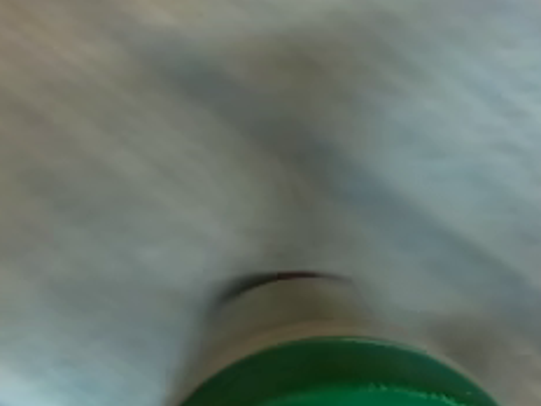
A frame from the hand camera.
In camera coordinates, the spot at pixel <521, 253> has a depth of 180 mm.
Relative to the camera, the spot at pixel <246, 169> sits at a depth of 182 mm.
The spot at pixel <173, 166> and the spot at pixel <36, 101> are 38 mm apart.
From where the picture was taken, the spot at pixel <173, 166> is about 183 mm away.
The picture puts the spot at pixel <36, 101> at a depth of 183 mm.
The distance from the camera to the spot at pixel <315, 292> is 182 mm.
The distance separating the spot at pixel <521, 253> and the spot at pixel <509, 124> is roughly 30 mm.
